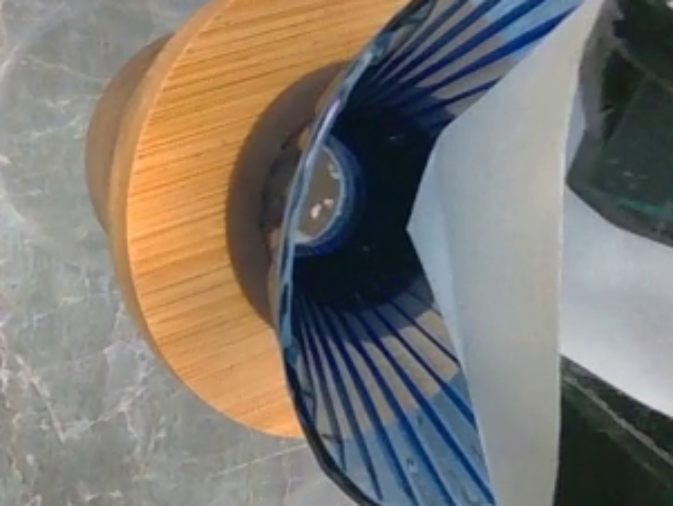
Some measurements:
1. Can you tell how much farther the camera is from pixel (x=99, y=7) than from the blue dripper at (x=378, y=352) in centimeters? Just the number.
11.6
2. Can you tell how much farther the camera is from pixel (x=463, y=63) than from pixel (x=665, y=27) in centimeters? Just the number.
8.8
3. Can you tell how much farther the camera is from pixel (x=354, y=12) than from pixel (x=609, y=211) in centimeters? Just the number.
3.0
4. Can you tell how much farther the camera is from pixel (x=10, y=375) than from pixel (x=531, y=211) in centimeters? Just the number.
19.7
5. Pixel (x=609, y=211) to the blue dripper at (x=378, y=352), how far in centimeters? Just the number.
5.4
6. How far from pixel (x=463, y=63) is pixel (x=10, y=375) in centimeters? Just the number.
20.3
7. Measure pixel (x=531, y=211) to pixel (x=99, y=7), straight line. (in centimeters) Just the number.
22.7
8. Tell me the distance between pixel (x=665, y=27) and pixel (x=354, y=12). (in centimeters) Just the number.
10.6
